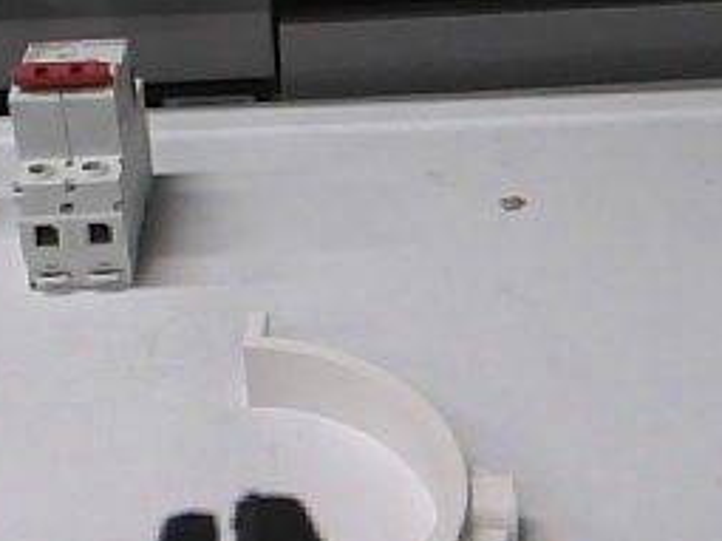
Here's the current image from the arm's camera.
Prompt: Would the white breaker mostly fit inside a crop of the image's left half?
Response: yes

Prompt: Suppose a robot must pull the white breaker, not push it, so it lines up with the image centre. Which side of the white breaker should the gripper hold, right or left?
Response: right

